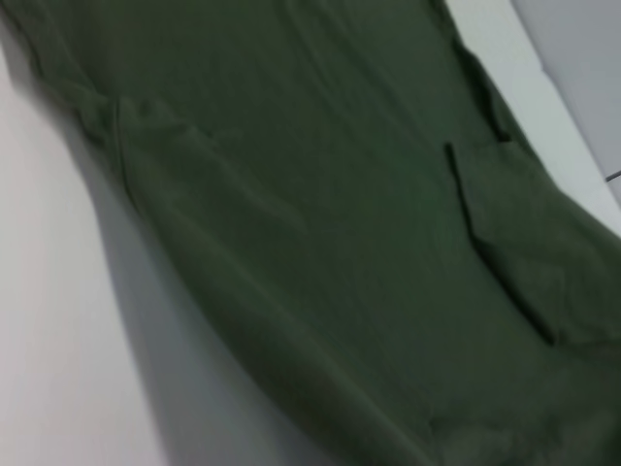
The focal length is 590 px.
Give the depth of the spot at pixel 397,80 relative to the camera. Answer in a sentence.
The spot at pixel 397,80 has a depth from the camera of 500mm.
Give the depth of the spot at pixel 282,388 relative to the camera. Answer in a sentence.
The spot at pixel 282,388 has a depth from the camera of 262mm.
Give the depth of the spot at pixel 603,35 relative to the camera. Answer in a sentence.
The spot at pixel 603,35 has a depth from the camera of 852mm.
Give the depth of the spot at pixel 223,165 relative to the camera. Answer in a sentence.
The spot at pixel 223,165 has a depth from the camera of 298mm.
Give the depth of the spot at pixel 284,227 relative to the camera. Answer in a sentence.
The spot at pixel 284,227 has a depth from the camera of 310mm.
